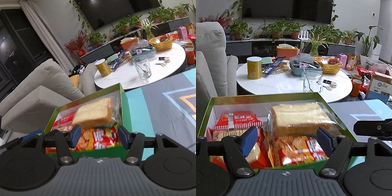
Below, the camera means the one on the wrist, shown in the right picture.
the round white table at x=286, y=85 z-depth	75.1 centimetres
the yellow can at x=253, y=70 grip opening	8.0 centimetres
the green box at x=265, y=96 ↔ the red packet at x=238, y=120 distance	9.8 centimetres
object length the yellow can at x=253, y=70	13.0 centimetres
